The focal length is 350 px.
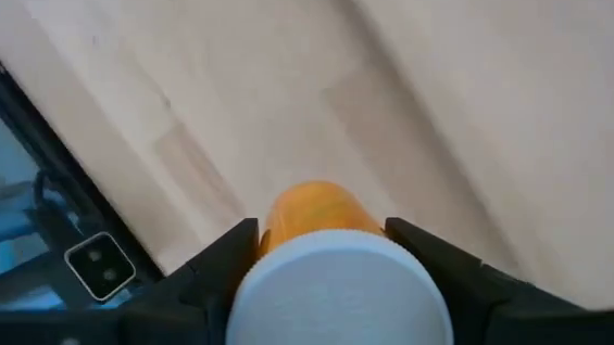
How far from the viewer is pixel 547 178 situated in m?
0.194

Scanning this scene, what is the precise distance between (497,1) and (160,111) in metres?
0.222

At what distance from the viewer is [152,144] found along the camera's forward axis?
0.265 meters

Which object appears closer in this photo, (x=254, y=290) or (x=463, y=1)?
(x=254, y=290)

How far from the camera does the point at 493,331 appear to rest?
0.062 m

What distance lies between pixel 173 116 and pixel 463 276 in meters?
0.237

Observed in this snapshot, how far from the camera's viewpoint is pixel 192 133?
0.851 feet

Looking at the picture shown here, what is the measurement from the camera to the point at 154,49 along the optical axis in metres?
0.250

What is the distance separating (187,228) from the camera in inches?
10.87

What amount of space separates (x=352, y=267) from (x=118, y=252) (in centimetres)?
25.9

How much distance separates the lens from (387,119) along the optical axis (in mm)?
241

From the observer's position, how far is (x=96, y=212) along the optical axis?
27.6 cm

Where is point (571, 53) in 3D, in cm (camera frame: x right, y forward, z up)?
(13.2, 18.2, 5.9)

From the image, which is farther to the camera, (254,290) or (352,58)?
(352,58)

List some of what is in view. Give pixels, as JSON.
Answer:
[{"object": "orange bottle", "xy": [314, 211]}]

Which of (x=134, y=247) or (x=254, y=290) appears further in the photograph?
(x=134, y=247)

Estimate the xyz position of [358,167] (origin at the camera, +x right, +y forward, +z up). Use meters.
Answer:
(0.036, 0.250, 0.003)
